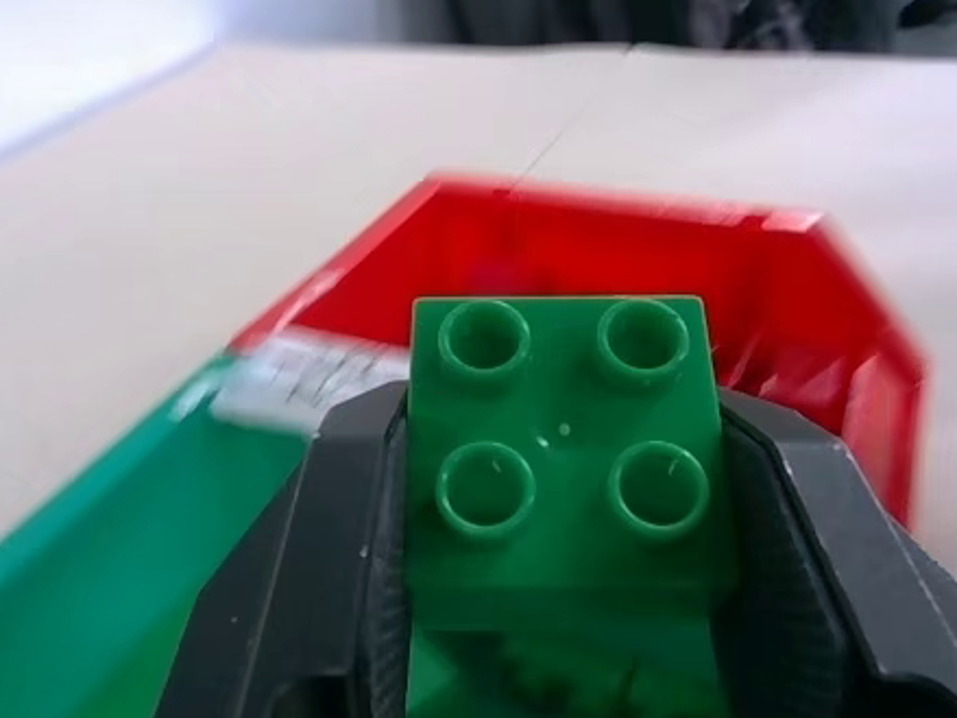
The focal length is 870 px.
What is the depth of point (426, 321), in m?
0.093
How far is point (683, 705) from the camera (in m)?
0.201
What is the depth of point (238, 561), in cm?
6.6
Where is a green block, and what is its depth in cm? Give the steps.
Location: (563, 455)
Opposite edges: (567, 300), (571, 614)
Span in pixels = √((571 − 567)² + (614 − 300)²) = 314 px
True span ≈ 3.3 cm
Depth = focal length × true span ÷ span in pixels = 870 × 3.3 ÷ 314 = 9.1 cm
